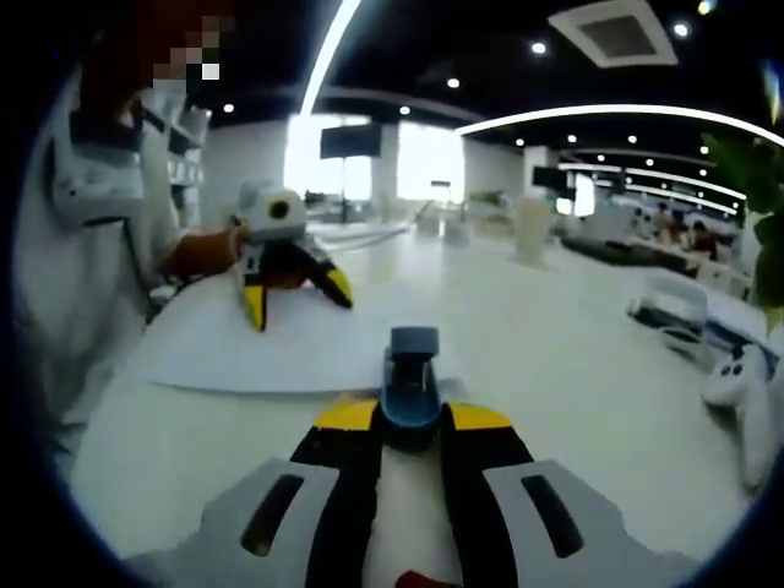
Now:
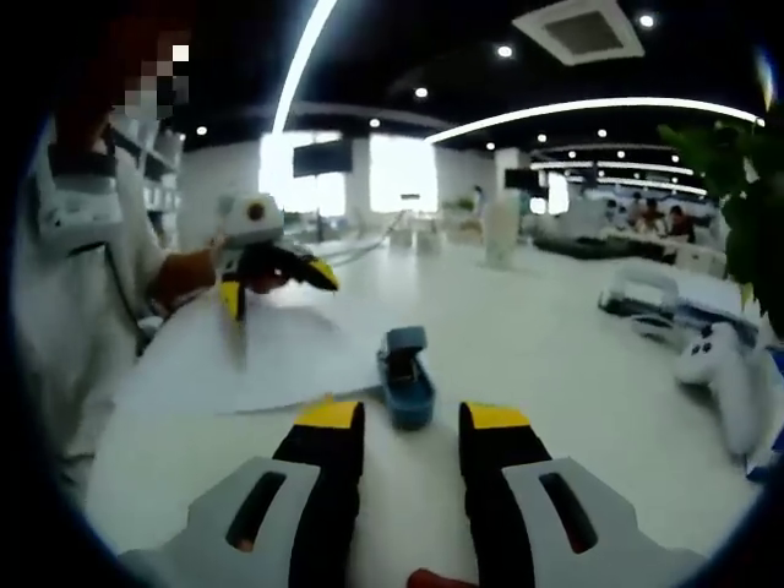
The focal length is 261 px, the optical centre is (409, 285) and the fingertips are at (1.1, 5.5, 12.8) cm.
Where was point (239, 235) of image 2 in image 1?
[260, 231]
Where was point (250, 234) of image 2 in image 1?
[271, 231]
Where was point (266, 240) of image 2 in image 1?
[287, 237]
